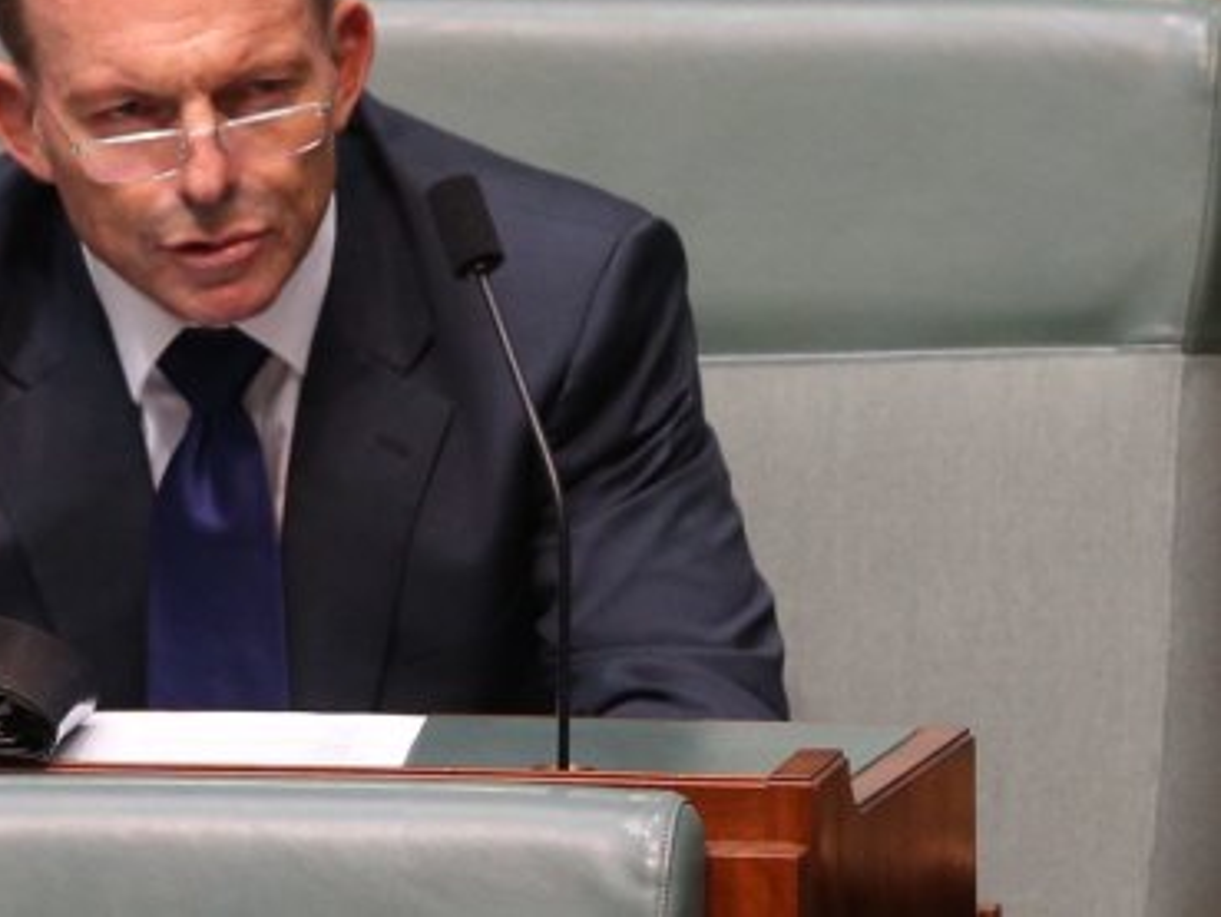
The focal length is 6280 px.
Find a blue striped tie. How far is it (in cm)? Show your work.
Pixel: (216, 541)
Edges: (213, 329), (220, 706)
Span in the image = √((220 - 213)² + (706 - 329)²) = 377 px
Real span ≈ 22.0 cm
Distance from the camera = focal length × real span / span in the image = 6280 × 22.0 / 377 = 366.5 cm
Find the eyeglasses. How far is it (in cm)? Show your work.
Pixel: (180, 144)
Edges: (81, 160), (329, 124)
Span in the image = √((329 - 81)² + (160 - 124)²) = 251 px
Real span ≈ 14.3 cm
Distance from the camera = focal length × real span / span in the image = 6280 × 14.3 / 251 = 357.8 cm
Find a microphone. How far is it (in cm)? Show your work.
Pixel: (484, 259)
Edges: (464, 173), (570, 763)
Span in the image = √((570 - 464)² + (763 - 173)²) = 599 px
Real span ≈ 30.6 cm
Distance from the camera = focal length × real span / span in the image = 6280 × 30.6 / 599 = 320.8 cm
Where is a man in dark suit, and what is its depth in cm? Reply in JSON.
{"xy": [292, 249], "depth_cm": 359.1}
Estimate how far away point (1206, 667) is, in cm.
399.6
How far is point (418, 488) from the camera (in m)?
3.649
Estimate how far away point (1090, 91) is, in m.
4.036
